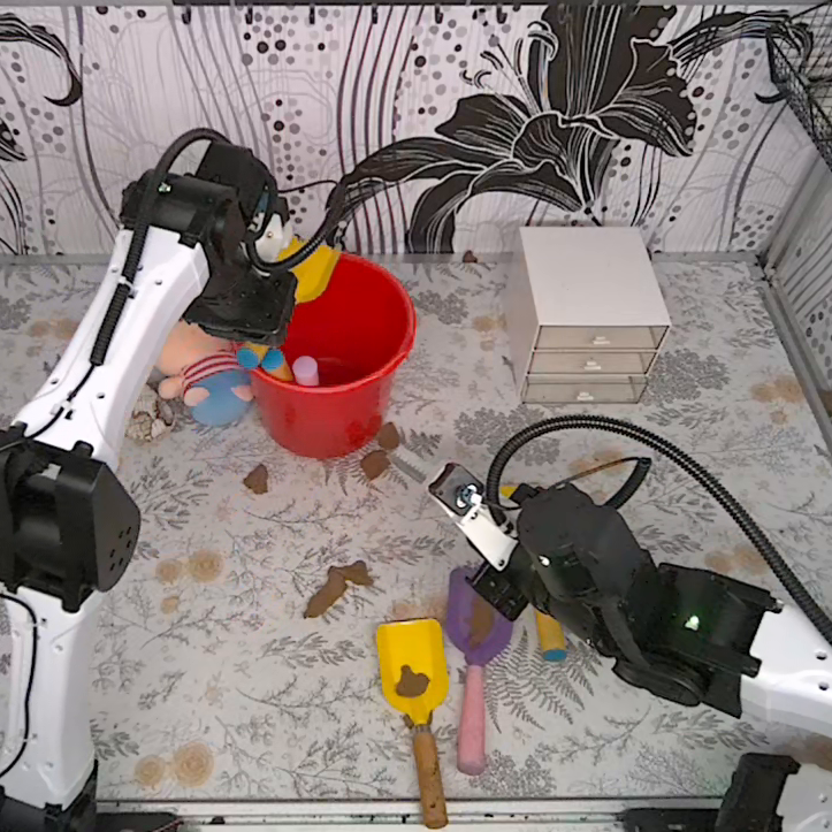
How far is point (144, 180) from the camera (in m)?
0.636
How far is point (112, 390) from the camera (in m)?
0.559
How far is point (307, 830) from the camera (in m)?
0.772
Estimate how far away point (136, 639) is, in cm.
88.7
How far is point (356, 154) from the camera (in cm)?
114.3
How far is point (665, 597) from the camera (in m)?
0.584
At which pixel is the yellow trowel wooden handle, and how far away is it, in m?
(413, 654), 0.863 m
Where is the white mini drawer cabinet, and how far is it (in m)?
(592, 318), 0.973 m
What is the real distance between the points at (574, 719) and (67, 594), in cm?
53.0
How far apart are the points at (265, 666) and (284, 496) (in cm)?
19.6
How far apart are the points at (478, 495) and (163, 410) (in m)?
0.506
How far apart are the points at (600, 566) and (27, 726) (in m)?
0.429
